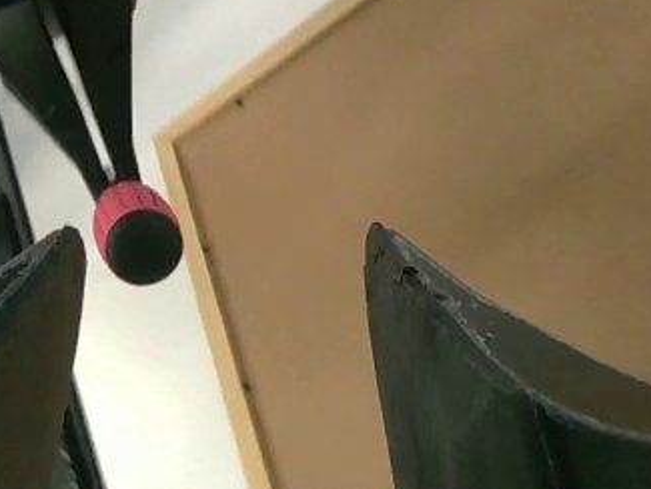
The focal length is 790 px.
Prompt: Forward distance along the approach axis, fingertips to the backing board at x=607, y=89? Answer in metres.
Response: 0.198 m

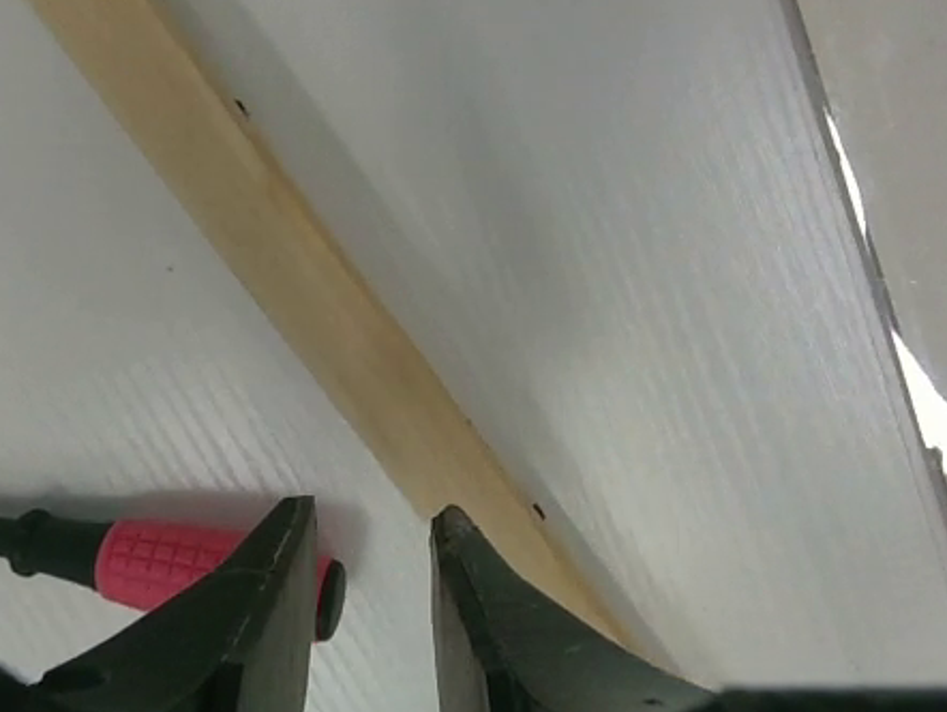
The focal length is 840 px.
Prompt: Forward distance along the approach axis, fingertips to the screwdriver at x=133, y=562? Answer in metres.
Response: 0.015 m

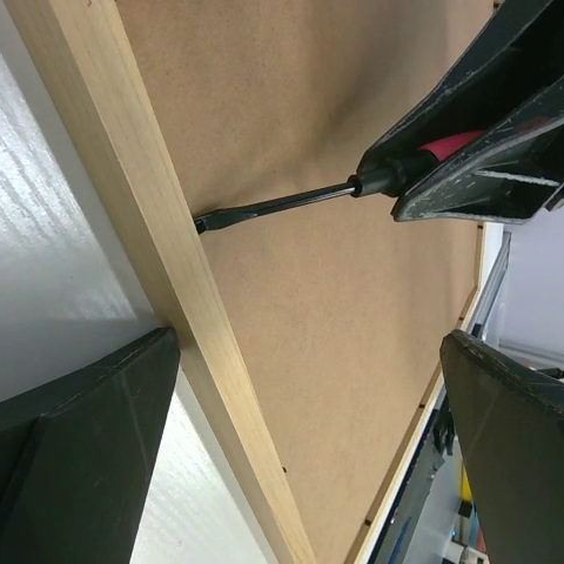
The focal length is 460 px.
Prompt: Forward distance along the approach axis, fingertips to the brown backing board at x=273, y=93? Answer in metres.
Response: 0.079 m

